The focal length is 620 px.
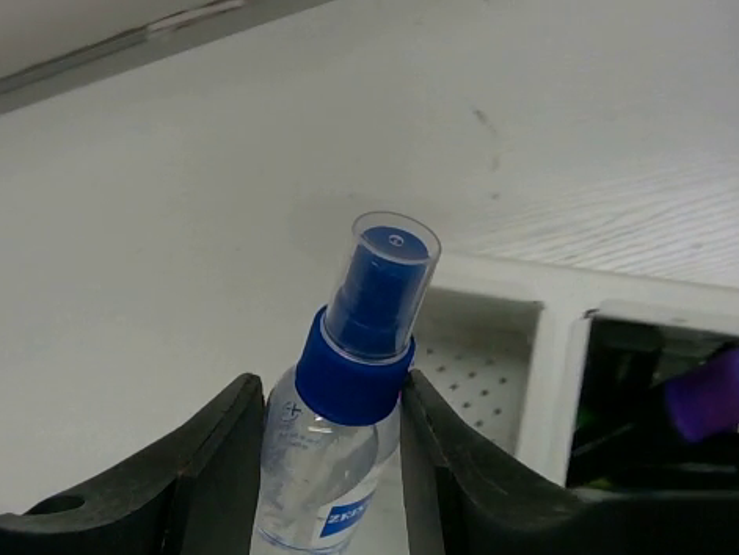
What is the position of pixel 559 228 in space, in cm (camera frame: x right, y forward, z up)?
(11.2, 37.2, 2.9)

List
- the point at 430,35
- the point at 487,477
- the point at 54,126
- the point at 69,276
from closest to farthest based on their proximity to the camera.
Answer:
1. the point at 487,477
2. the point at 430,35
3. the point at 69,276
4. the point at 54,126

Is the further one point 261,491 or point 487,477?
point 261,491

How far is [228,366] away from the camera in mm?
405

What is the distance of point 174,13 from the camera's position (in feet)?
1.557

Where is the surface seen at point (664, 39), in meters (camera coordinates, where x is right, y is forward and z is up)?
(0.177, 0.379, 0.142)

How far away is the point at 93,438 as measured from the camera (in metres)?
0.418

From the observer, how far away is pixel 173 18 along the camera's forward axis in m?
0.474

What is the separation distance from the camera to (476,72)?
0.404 meters

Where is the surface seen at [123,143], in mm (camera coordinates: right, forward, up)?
(-184, 461, 100)

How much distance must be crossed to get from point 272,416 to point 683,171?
314 mm

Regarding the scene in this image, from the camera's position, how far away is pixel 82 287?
1.457 feet

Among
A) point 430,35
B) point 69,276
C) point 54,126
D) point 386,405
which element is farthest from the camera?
point 54,126

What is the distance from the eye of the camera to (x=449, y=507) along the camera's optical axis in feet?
0.239

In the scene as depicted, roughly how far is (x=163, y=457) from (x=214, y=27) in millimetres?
437

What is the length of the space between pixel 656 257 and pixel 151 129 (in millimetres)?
353

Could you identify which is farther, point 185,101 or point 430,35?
point 185,101

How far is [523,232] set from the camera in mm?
376

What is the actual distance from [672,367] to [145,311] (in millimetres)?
332

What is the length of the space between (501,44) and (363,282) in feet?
1.098

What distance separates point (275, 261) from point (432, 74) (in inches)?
6.28

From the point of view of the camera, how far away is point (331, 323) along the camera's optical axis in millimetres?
124
